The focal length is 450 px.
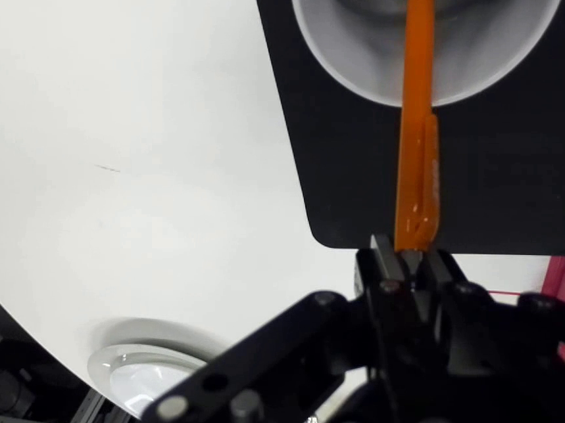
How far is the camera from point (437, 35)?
0.206m

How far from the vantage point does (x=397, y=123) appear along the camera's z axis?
28.9 cm

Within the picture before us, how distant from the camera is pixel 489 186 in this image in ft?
0.985

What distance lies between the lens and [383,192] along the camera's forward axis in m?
0.327

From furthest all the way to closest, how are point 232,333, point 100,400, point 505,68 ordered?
point 100,400
point 232,333
point 505,68

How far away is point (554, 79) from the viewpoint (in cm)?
24.5

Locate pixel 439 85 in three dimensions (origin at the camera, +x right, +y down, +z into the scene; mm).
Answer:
(62, -50, 174)

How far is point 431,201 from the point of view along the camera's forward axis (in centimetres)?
15.0

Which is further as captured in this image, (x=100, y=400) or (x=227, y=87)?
(x=100, y=400)

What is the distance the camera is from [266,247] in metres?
0.402

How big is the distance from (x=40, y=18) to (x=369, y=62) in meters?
0.242

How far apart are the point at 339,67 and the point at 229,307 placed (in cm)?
35.3

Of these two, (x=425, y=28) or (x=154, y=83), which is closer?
(x=425, y=28)

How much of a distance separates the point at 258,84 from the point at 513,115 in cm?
16.1

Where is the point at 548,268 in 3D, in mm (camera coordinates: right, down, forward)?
(208, 44, 338)

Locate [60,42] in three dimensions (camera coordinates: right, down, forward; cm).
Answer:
(-15.1, -11.6, 31.8)

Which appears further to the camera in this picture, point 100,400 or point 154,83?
point 100,400

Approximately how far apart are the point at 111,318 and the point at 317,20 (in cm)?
48.7

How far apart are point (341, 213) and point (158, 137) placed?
0.152 m

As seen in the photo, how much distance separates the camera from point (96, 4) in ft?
0.960

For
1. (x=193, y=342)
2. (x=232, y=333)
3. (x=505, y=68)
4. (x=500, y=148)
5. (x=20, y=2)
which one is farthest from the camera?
(x=193, y=342)

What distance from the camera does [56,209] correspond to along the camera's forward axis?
44.0 cm
